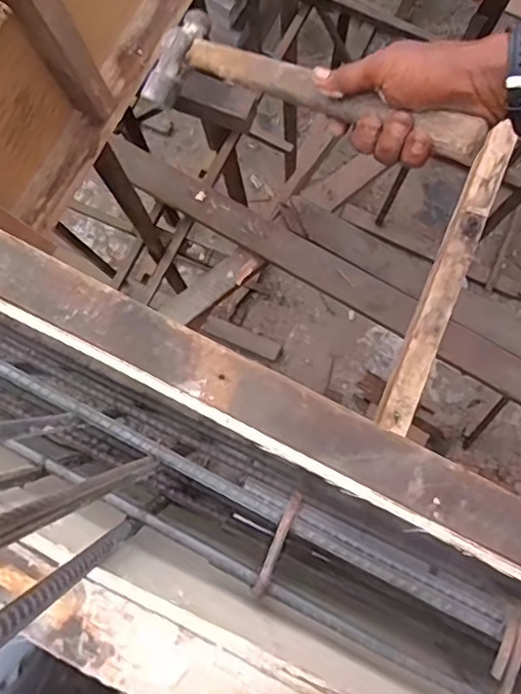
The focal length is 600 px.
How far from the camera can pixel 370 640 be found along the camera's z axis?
505mm

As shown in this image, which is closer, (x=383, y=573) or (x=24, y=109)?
(x=383, y=573)

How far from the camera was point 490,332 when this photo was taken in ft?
5.876

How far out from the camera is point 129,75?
2.921 feet

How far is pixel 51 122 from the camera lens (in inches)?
33.74

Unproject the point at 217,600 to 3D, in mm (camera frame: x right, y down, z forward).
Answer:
(-33, 194, 494)

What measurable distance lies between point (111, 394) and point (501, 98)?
0.465 meters

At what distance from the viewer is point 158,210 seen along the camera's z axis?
6.480 ft

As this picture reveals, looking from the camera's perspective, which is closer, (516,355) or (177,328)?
(177,328)

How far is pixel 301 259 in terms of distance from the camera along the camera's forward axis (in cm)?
182.0

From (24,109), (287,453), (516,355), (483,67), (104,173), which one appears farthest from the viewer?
(516,355)

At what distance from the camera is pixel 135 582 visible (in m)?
0.446

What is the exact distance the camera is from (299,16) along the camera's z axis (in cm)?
196.4

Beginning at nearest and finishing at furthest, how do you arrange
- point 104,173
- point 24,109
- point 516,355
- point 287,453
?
point 287,453 < point 24,109 < point 104,173 < point 516,355

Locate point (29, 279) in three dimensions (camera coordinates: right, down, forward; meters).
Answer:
(-0.197, -0.059, 0.512)

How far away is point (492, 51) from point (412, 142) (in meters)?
0.075

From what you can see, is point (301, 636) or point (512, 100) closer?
point (512, 100)

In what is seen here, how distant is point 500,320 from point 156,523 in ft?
5.199

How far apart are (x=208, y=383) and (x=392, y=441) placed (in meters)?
0.156

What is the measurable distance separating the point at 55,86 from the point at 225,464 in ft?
1.915

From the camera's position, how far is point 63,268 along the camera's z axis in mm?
511

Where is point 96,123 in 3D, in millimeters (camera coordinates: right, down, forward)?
(-254, -346, 891)

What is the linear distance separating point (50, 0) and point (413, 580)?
67.7cm
